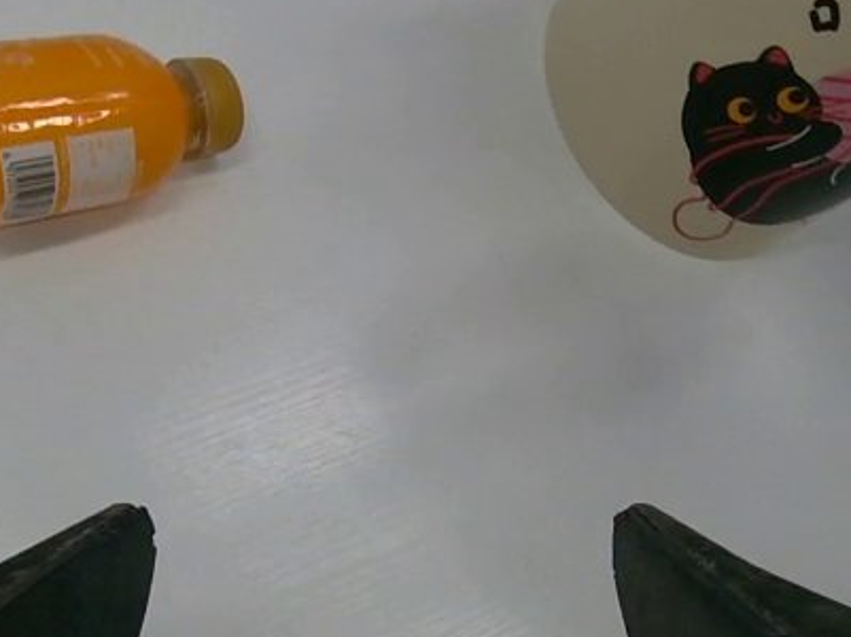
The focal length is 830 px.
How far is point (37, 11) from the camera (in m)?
0.365
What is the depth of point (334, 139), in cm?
41.8
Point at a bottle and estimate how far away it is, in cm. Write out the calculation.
Location: (43, 128)
Edge pixels: (68, 37), (96, 207)
Size in pixels = sqrt((96 - 68)**2 + (207 - 37)**2) = 172 px
Real size ~ 6.3 cm
Depth = focal length * real size / size in pixels = 830 * 6.3 / 172 = 30.4 cm
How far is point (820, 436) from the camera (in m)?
0.524
